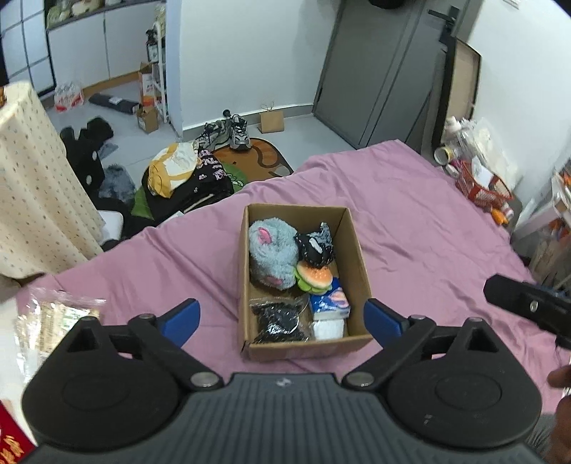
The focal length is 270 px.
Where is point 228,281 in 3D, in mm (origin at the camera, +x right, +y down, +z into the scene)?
(-82, 65, 388)

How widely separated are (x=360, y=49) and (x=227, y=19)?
73.5cm

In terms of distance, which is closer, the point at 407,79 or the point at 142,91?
the point at 407,79

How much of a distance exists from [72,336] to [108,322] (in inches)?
12.94

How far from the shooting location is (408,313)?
395 millimetres

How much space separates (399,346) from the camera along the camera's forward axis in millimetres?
73

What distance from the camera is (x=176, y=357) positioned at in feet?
0.216

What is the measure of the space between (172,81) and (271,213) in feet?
3.836

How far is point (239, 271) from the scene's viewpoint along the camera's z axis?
0.367m

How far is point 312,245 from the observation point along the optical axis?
0.361 m

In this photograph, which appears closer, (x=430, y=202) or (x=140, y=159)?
(x=430, y=202)

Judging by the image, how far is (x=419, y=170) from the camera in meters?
0.649

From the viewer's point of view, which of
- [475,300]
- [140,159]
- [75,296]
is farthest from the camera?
[140,159]

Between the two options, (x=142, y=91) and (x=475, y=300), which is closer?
(x=475, y=300)

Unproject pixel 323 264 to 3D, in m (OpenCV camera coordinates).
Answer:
(0.057, 0.037, 0.367)

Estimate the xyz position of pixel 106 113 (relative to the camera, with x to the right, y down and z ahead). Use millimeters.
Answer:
(-1198, -848, 1365)

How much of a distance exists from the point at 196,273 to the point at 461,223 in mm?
607

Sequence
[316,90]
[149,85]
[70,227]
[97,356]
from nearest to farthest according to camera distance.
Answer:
[97,356] < [70,227] < [149,85] < [316,90]

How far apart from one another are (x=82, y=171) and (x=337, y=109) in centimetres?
144.5

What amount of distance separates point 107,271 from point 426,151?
952 mm

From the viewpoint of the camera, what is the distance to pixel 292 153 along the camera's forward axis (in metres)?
1.369

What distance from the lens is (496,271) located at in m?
0.478

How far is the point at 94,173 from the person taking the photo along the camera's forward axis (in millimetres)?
931
